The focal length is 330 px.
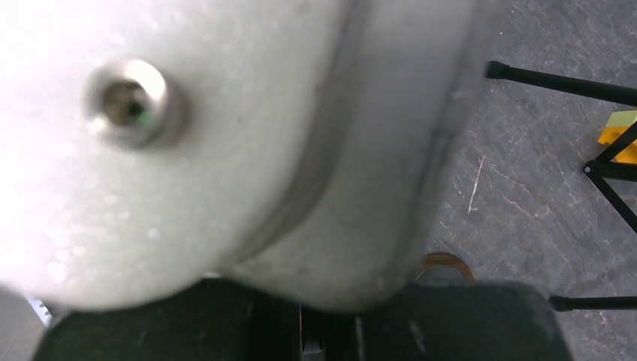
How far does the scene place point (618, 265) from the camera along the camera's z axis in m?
0.412

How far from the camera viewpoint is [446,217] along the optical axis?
0.389 m

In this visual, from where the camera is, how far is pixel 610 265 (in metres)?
0.411

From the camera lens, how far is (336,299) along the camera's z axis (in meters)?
0.044

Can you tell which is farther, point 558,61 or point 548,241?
point 548,241

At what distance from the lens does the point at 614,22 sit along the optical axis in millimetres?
370

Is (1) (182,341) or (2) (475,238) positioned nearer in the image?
(1) (182,341)

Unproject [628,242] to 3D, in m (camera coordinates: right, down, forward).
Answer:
(0.394, 0.077, 0.408)

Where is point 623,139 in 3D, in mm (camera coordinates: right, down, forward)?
(300, -41, 316)

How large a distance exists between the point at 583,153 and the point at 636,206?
0.101 meters

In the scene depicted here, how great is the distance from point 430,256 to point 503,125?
17.6cm

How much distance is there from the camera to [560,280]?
410 mm

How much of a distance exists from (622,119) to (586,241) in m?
0.152

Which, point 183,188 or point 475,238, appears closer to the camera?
point 183,188

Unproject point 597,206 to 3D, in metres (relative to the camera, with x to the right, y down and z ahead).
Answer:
(0.348, 0.031, 0.399)

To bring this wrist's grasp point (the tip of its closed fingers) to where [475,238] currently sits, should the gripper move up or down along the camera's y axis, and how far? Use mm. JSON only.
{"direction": "down", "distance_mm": 53}

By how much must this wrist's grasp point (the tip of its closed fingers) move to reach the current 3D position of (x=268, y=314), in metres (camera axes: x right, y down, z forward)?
(-0.005, 0.000, -0.108)

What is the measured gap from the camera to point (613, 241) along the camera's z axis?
407 millimetres

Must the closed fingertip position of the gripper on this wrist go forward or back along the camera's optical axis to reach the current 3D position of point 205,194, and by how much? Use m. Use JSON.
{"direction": "back", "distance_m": 0.111}

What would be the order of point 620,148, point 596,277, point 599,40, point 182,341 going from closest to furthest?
point 182,341
point 620,148
point 599,40
point 596,277

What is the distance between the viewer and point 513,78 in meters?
0.333

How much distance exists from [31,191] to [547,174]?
47.1 cm

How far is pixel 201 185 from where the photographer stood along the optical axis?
0.039 m

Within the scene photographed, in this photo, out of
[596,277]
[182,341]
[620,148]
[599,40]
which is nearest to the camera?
[182,341]

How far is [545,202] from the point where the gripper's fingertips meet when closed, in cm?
37.3

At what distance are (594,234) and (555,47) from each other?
0.769ft

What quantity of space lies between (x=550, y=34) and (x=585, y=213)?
22.1 centimetres
